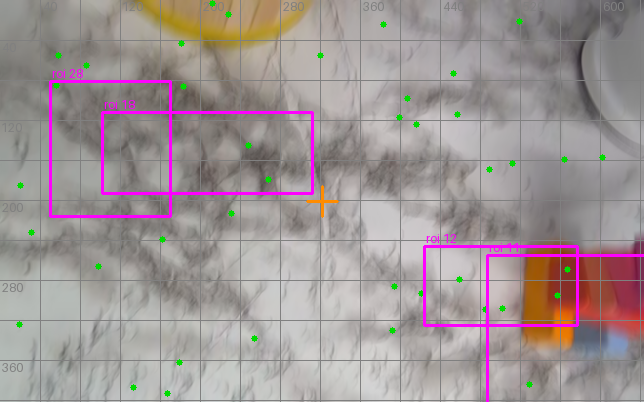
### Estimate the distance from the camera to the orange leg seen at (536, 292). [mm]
345 mm.

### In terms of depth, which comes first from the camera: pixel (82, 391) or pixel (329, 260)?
Pixel (82, 391).

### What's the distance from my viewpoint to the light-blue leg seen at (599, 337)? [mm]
339 mm.

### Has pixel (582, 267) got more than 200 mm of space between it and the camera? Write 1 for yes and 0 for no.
1

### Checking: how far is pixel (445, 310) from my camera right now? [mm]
334 mm.

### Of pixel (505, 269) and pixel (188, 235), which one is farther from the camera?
Pixel (505, 269).

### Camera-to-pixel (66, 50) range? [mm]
283 mm.

